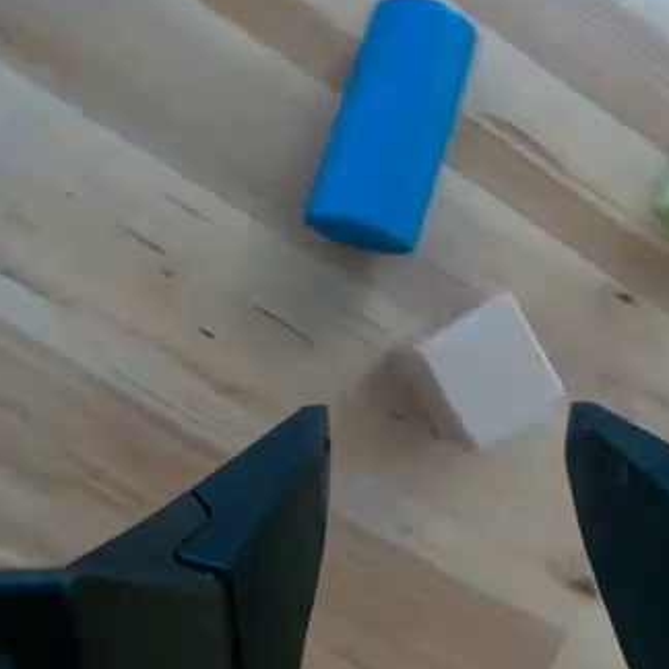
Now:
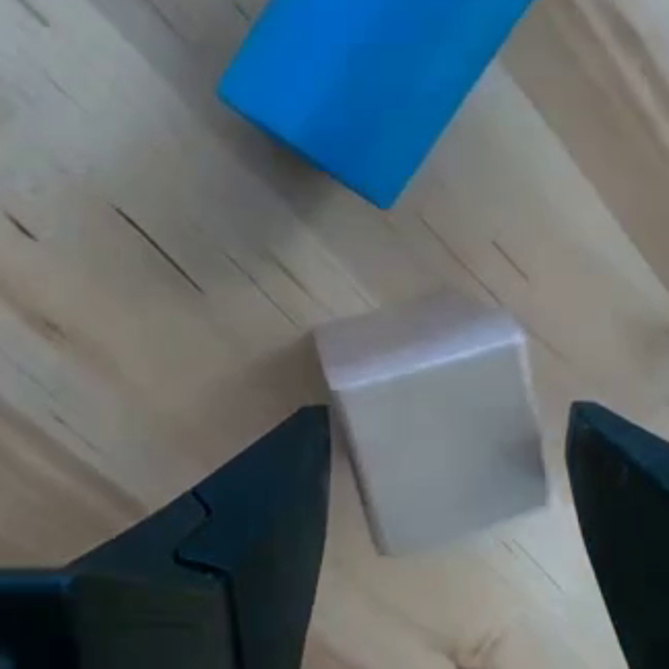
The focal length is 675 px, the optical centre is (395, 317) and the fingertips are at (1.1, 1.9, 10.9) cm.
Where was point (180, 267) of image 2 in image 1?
[302, 333]
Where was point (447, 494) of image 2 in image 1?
[501, 391]
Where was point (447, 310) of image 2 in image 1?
[468, 303]
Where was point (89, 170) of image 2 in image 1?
[239, 290]
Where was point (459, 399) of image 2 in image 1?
[489, 337]
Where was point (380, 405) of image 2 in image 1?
[447, 352]
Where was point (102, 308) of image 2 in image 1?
[261, 371]
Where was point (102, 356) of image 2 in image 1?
[266, 402]
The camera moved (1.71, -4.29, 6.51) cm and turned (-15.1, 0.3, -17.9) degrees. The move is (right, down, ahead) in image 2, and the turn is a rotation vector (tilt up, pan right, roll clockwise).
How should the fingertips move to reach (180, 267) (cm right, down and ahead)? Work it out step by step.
Same point in image 1: (302, 333)
Lens distortion: small
Without the rotation = (302, 333) rotated by (15.1, -0.3, 17.9) degrees = (323, 123)
Parallax in y = 123 - 267 = -144 px
Pixels from centre = 123 - 317 = -194 px
Depth = (focal length × move down - pixels from centre × move ahead) / parallax = (675 × (-4.29) - (-194) × 6.51) / (-144) = (-2895.75 - (-1262.94)) / (-144) = -1632.81 / (-144) = 11.3 cm
Right of the camera = (x - centre x) × depth / focal length = (180 - 395) × 11.3 / 675 = -3.6 cm
Down from the camera = (y - centre y) × depth / focal length = (267 - 317) × 11.3 / 675 = -0.8 cm
From the fingertips = (right, down, depth) - fingertips = (-3.6, -0.8, 11.3) - (1.1, 1.9, 10.9) = (-4.7, -2.7, 0.4) cm
Between the fingers? no
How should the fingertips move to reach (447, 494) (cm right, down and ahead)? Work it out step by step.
Same point in image 1: (501, 391)
Lens distortion: small
Without the rotation = (501, 391) rotated by (15.1, -0.3, 17.9) degrees = (497, 244)
Parallax in y = 244 - 494 = -250 px
Pixels from centre = 244 - 317 = -73 px
Depth = (focal length × move down - pixels from centre × move ahead) / parallax = (675 × (-4.29) - (-73) × 6.51) / (-250) = (-2895.75 - (-475.23)) / (-250) = -2420.52 / (-250) = 9.7 cm
Right of the camera = (x - centre x) × depth / focal length = (447 - 395) × 9.7 / 675 = 0.7 cm
Down from the camera = (y - centre y) × depth / focal length = (494 - 317) × 9.7 / 675 = 2.5 cm
From the fingertips = (right, down, depth) - fingertips = (0.7, 2.5, 9.7) - (1.1, 1.9, 10.9) = (-0.4, 0.6, -1.2) cm
Between the fingers? yes
